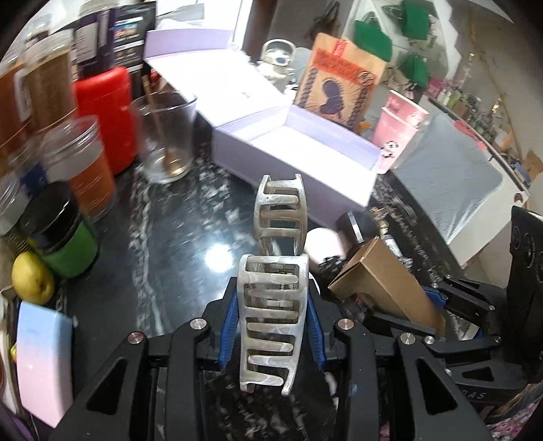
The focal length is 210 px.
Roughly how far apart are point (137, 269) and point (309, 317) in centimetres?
17.6

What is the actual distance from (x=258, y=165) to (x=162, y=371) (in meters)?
0.253

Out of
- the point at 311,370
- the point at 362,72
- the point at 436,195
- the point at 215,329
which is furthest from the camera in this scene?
the point at 436,195

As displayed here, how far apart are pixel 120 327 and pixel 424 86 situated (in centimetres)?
298.3

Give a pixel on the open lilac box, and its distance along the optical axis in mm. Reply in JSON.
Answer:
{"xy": [305, 161], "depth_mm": 358}

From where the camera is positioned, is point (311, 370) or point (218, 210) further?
point (218, 210)

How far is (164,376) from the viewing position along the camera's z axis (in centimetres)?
12.1

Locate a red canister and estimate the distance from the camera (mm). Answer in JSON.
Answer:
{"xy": [106, 116], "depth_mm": 180}

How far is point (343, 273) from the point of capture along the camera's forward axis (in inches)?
5.26

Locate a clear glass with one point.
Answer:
(167, 137)

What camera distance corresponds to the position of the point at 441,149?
2.201ft

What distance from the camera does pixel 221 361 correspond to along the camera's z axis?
6.3 centimetres

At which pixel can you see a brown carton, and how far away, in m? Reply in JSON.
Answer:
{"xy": [385, 285], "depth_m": 0.113}

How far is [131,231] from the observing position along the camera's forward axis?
0.202 metres

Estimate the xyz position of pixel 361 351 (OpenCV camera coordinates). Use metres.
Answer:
(0.031, 0.045, 0.059)

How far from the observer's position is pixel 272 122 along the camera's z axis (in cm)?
39.1

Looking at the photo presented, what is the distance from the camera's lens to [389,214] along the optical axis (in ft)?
1.069

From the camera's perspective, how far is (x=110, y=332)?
13.0cm

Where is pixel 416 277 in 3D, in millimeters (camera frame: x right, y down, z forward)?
(212, 81, 249)

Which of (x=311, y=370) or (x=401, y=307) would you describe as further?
(x=311, y=370)

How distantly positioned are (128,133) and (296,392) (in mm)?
367
